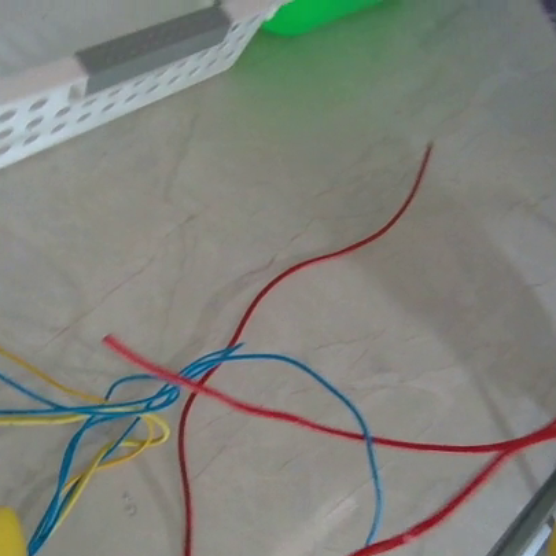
What's the depth to the knot at (x=146, y=398)? (Unit: cm)
27

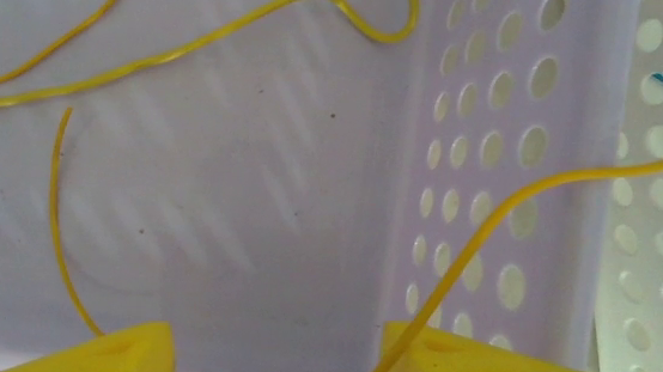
What's the depth to the pale purple perforated basket at (x=496, y=120)? (Unit: cm)
11

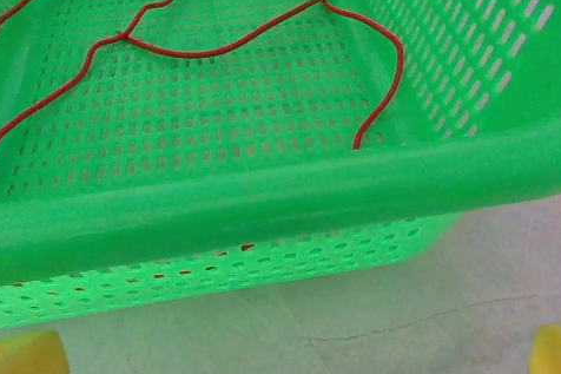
What's the depth to the green basket at (x=271, y=201)? (Unit: cm)
9

